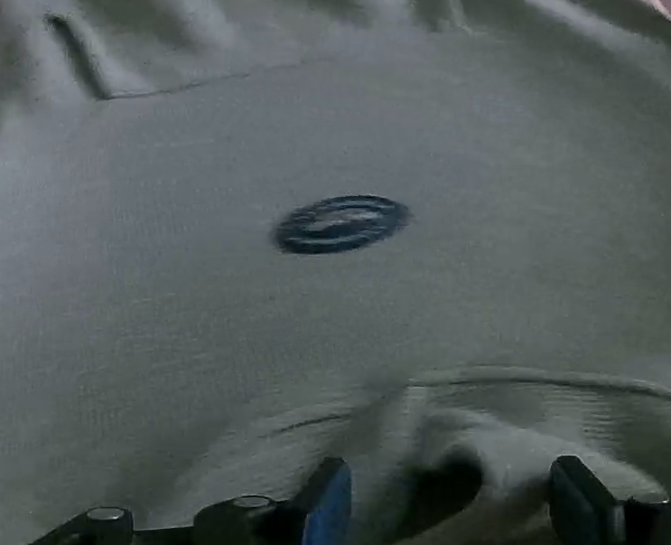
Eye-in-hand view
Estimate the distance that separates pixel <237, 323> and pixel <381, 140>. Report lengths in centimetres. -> 10.8 cm.
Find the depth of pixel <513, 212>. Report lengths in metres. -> 0.270 m.
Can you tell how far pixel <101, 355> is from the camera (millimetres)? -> 242 mm.
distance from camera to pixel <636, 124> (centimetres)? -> 29.8 cm.
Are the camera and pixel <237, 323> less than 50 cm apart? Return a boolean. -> True
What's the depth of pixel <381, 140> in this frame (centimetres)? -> 29.7 cm.
